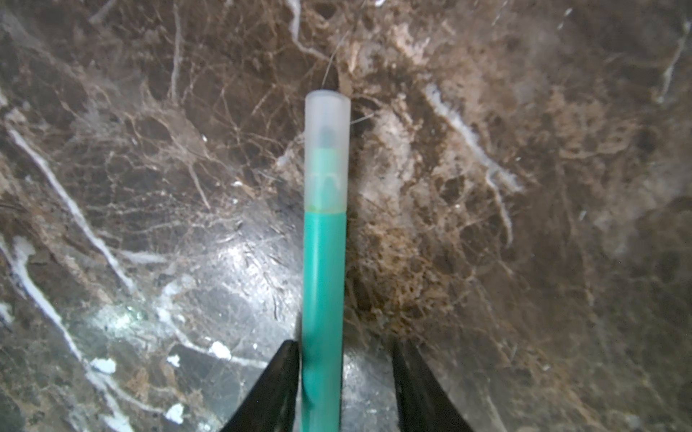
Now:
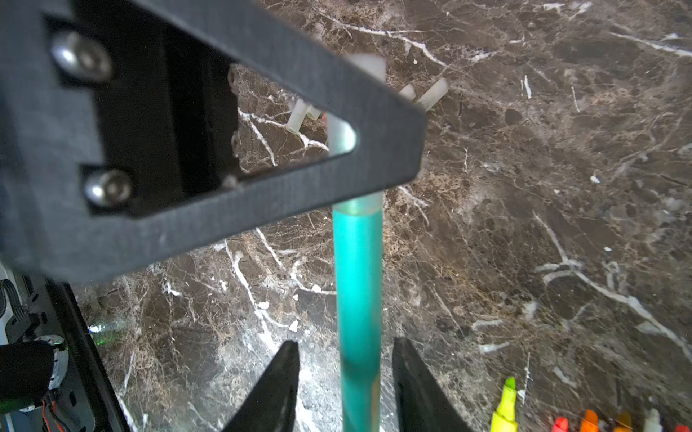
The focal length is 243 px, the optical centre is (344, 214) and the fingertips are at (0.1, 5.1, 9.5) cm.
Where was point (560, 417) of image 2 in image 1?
out of view
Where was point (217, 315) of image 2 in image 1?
[6, 369]
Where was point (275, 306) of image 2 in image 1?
[130, 370]
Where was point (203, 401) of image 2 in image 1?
out of view
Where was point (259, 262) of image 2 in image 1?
[78, 272]
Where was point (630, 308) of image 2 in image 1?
out of view
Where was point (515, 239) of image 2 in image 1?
out of view
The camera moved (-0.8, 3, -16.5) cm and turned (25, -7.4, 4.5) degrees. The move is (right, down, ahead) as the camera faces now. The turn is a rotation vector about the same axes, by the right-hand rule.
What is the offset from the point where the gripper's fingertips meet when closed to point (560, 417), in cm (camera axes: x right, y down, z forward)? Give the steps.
Match in image 1: out of view, so can't triangulate
Estimated depth ≈ 17.1 cm
Right of the camera ≈ 15.2 cm
Down from the camera ≈ 13.4 cm
Offset = (right, down, depth) - fingertips = (15.2, 13.4, 17.1) - (0.1, 5.1, 9.5) = (15.1, 8.3, 7.6) cm
Between the fingers? no
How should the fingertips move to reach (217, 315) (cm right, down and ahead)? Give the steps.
Match in image 1: (6, 369)
Lens distortion: small
Without the rotation = (6, 369) rotated by (-25, 7.4, -4.5) degrees = (-33, 570)
Disparity in y = 570 - 315 = 255 px
Pixels from centre = 570 - 214 = 356 px
Depth = (focal length * move down - pixels from centre * move ahead) / disparity = (243 * 3 - 356 * (-16.5)) / 255 = (729 - (-5874)) / 255 = 6603 / 255 = 25.9 cm
Right of the camera ≈ -13.5 cm
Down from the camera ≈ 10.0 cm
Offset = (right, down, depth) - fingertips = (-13.5, 10.0, 25.9) - (0.1, 5.1, 9.5) = (-13.6, 4.9, 16.4) cm
Between the fingers? no
